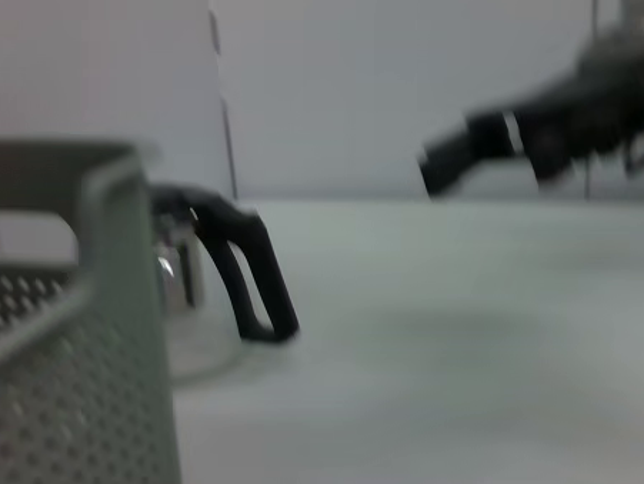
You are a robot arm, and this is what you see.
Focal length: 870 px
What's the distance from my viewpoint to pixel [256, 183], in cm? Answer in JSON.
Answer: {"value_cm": 100.7}
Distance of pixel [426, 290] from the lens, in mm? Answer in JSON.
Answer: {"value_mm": 699}
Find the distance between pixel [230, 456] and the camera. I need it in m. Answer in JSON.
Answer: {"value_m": 0.491}
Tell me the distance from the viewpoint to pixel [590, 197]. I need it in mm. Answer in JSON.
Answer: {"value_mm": 905}
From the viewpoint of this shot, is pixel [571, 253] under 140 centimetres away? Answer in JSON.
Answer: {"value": true}
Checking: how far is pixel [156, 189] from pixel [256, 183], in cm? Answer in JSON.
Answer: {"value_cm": 42.2}
